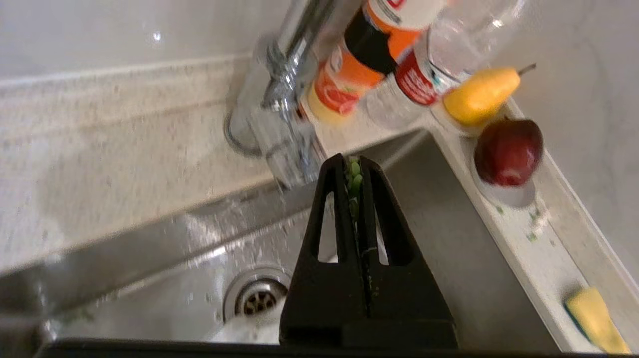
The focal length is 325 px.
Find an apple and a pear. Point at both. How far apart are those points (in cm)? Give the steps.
Apple: at (507, 151), depth ≈ 39.2 cm
Pear: at (479, 95), depth ≈ 40.8 cm
Offset across the image ≈ 7.8 cm
Depth offset = 40.8 - 39.2 = 1.6 cm
Straight-line distance = √(offset across the image² + depth offset²) = √(7.8² + 1.6²) = 8.0 cm
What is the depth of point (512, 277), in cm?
41.3
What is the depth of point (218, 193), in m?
0.288
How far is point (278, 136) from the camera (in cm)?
24.2
